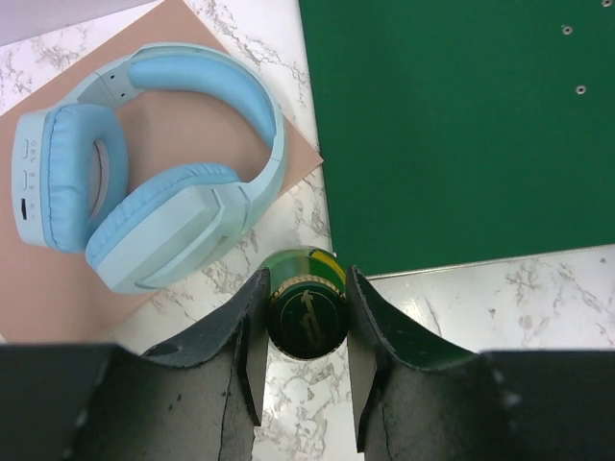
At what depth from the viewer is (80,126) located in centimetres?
25.9

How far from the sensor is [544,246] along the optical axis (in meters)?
0.304

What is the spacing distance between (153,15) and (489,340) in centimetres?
45.6

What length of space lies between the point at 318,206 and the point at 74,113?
0.206 meters

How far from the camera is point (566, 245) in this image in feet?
0.983

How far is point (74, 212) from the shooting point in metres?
0.255

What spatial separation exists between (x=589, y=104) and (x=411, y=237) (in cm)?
17.9

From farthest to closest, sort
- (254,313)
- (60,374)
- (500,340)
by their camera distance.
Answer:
(500,340)
(254,313)
(60,374)

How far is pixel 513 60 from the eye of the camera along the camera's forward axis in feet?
1.049

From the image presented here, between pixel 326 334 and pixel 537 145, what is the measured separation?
0.307 m

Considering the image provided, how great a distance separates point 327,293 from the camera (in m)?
0.113

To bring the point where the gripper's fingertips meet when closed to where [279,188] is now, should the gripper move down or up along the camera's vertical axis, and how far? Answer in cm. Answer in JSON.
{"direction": "up", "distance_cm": 5.4}

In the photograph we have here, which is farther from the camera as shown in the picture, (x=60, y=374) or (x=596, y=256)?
(x=596, y=256)

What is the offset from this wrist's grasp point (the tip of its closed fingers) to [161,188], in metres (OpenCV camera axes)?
(-0.094, -0.046, 0.088)

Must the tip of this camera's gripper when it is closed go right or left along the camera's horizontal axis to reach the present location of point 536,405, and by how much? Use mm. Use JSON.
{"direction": "right", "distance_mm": 20}

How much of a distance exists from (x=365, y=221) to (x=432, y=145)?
89 mm

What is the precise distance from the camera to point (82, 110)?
0.265 m

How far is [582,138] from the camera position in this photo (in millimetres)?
302

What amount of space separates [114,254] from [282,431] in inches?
8.66

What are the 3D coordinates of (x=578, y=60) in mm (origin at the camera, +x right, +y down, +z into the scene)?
(220, -142, 308)

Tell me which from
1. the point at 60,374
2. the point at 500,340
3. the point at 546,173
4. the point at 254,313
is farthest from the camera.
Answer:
the point at 500,340

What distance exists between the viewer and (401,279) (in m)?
0.349

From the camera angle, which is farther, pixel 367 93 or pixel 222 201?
pixel 367 93

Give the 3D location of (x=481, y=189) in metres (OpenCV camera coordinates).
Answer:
(0.143, -0.036, 0.318)

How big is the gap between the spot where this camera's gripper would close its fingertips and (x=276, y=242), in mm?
206

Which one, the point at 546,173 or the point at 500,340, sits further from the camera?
the point at 500,340

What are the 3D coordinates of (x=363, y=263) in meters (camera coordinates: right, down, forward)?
(0.045, 0.028, 0.336)
